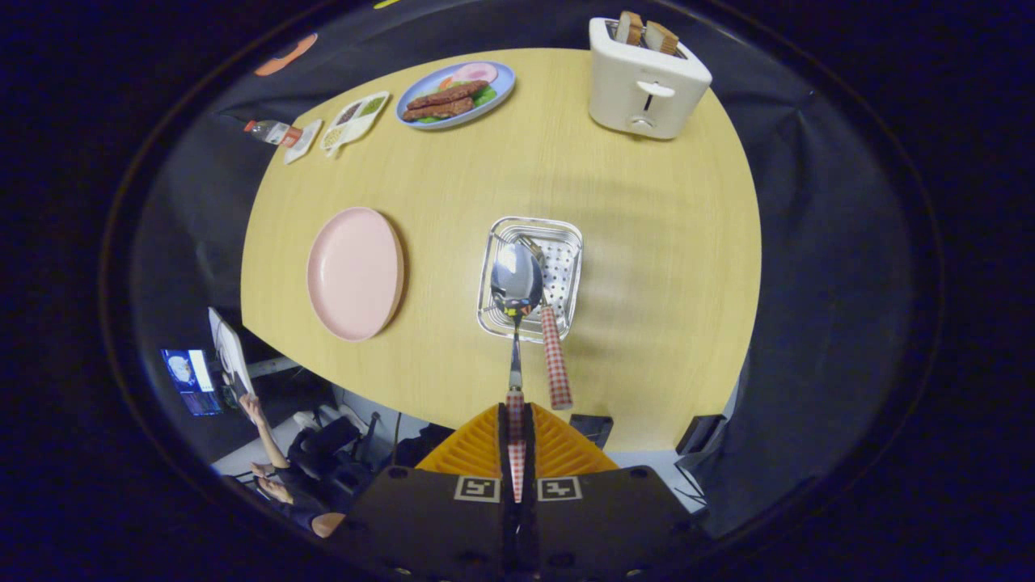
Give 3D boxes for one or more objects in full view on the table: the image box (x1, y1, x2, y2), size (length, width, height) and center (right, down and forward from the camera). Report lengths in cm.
- pink plate: [307, 207, 404, 342]; [22.1, 21.7, 2.1]; [-26.3, -3.2, 34.2] cm

